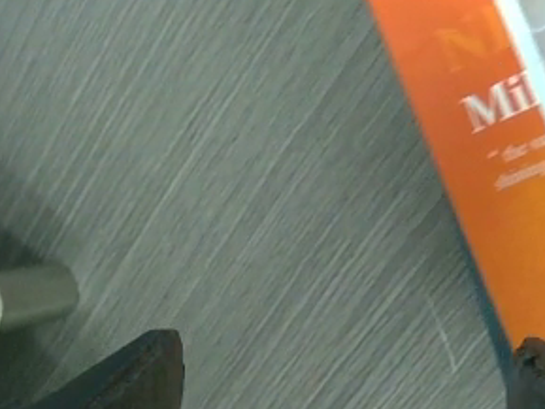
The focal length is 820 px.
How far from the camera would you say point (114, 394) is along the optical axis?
11.3 centimetres

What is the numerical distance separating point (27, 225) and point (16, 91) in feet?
0.19

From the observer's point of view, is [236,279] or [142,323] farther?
[142,323]

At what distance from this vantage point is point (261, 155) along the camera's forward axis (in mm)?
305

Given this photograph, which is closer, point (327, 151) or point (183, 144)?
point (327, 151)

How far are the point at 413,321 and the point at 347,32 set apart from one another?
10.3cm

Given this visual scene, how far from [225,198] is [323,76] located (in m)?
0.06

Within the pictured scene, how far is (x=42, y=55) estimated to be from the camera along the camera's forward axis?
35.3 cm

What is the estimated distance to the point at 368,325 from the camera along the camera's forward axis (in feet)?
0.94

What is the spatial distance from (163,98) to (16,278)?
9.1 centimetres

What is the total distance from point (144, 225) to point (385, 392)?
118mm

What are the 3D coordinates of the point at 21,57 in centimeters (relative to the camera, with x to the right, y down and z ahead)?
(-10.4, -6.1, 35.9)

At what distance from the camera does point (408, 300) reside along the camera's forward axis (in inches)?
11.00

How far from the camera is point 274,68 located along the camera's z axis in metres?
0.30

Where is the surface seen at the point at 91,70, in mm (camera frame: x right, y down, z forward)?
(-72, -53, 341)

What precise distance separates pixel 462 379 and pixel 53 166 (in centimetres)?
19.1

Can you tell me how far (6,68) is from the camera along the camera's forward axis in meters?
0.36

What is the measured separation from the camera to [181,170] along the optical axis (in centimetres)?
32.2

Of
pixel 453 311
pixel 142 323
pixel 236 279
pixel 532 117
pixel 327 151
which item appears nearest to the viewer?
pixel 532 117

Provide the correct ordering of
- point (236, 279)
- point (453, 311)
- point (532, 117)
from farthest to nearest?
point (236, 279) → point (453, 311) → point (532, 117)

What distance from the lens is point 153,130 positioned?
1.076ft

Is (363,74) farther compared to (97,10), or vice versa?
(97,10)

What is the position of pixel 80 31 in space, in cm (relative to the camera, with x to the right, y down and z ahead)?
(-7.6, -6.9, 34.3)
